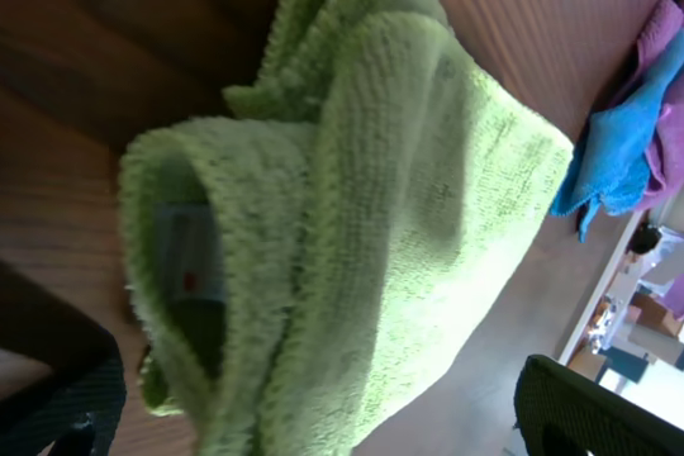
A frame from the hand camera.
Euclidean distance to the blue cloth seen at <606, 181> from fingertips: 31.8 cm
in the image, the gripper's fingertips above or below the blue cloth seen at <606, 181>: below
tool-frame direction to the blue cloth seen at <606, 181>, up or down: down
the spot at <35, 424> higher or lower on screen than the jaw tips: lower
